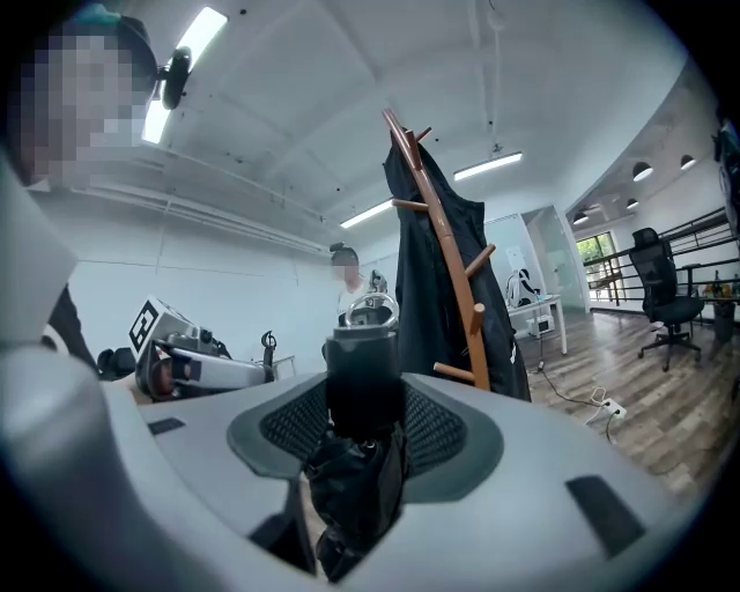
**Point to a coat stand.**
column 458, row 279

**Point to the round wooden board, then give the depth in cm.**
Round wooden board not visible

